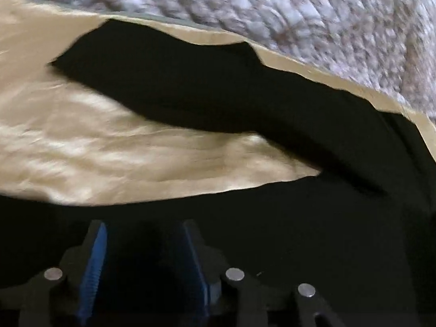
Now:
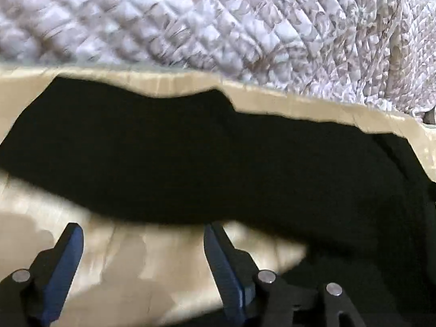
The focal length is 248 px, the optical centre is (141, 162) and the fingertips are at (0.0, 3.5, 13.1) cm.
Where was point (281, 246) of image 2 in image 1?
[297, 163]
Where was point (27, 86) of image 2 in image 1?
[82, 23]
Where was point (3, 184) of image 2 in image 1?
[61, 83]
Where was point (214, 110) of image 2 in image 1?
[244, 59]
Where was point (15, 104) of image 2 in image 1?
[70, 34]
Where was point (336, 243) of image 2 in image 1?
[350, 171]
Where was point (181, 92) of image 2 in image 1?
[216, 43]
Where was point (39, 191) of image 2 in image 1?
[95, 91]
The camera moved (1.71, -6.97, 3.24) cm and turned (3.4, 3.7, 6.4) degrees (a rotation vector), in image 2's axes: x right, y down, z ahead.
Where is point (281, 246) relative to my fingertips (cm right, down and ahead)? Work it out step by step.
In image 1: (297, 163)
Lens distortion: too large to triangulate
Depth by eye ≈ 16.5 cm
Right of the camera ≈ 11.0 cm
Down from the camera ≈ 6.7 cm
From the fingertips = (right, down, depth) − fingertips = (11.0, 6.7, 16.5) − (0.0, 3.5, 13.1) = (11.0, 3.2, 3.4) cm
Between the fingers? no
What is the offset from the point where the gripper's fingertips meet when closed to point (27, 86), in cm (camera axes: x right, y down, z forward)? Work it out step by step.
In image 1: (82, 23)
Lens distortion: too large to triangulate
Depth by eye ≈ 25.7 cm
Right of the camera ≈ -13.3 cm
Down from the camera ≈ -8.8 cm
From the fingertips = (right, down, depth) − fingertips = (-13.3, -8.8, 25.7) − (0.0, 3.5, 13.1) = (-13.3, -12.3, 12.6) cm
Between the fingers? no
